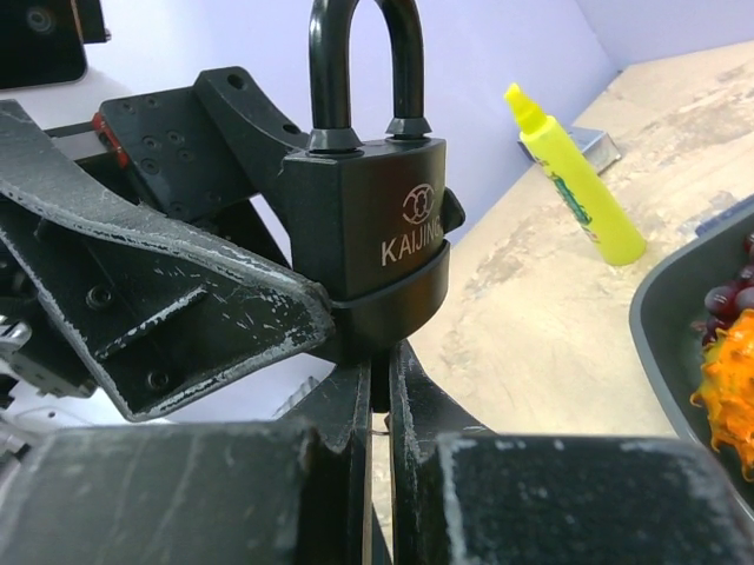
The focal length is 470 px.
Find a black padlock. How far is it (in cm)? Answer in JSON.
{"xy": [368, 206], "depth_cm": 9.8}
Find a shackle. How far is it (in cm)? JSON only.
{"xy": [333, 134], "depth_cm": 9.6}
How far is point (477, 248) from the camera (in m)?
0.696
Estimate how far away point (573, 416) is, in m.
0.391
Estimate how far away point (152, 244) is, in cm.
11.0
